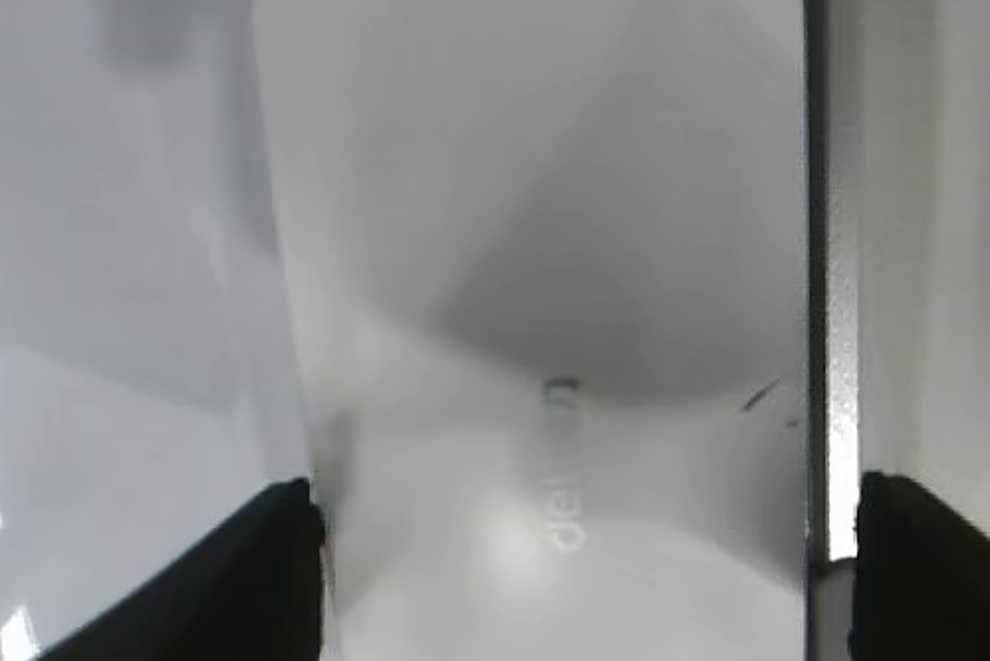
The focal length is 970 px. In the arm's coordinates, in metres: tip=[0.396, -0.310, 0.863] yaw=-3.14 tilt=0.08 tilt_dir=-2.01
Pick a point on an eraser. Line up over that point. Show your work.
Eraser: at (540, 352)
Spot straight below the gripper: (584, 541)
Error right in the picture ~ -0.006 m
Error up in the picture ~ 0.025 m
Picture right, in the arm's axes = (cos(yaw), sin(yaw)) = (cos(-3.14), sin(-3.14)) = (-1.000, -0.002)
Picture up, in the arm's axes = (-sin(yaw), cos(yaw)) = (0.002, -1.000)
Move = error right * picture right + error up * picture up = -0.006 * (-1.000, -0.002) + 0.025 * (0.002, -1.000) = (0.006, -0.025) m
Target = tip + move = (0.396, -0.310) + (0.006, -0.025) = (0.402, -0.335) m
Distance to move = sqrt(0.006**2 + (-0.025)**2) = 0.026 m
Lined up to begin with (within 0.02 m)? 0.026 >= 0.02, so no
